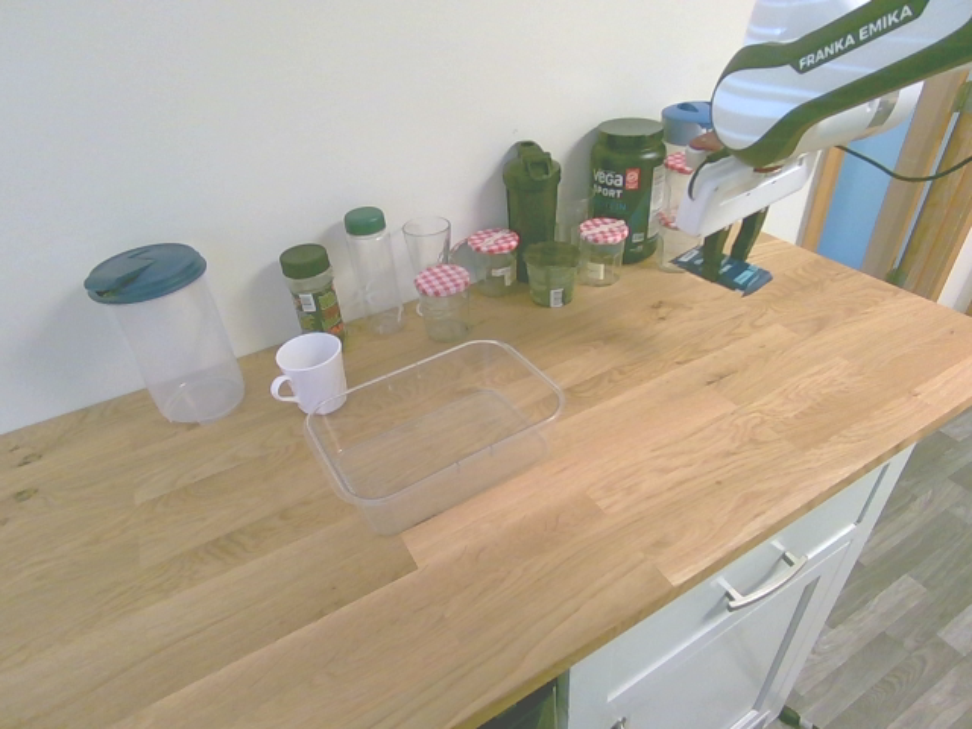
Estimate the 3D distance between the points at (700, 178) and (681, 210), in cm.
4.1
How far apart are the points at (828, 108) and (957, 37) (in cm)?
8.8
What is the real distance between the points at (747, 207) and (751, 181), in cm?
3.3
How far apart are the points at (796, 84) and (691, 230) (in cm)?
21.8
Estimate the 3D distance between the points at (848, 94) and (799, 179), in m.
0.316
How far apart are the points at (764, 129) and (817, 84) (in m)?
0.052
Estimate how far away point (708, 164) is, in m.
0.619
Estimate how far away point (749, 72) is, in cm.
47.7
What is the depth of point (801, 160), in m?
0.690
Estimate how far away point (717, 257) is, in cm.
73.0
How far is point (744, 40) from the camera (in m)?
0.576
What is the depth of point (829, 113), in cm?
43.9
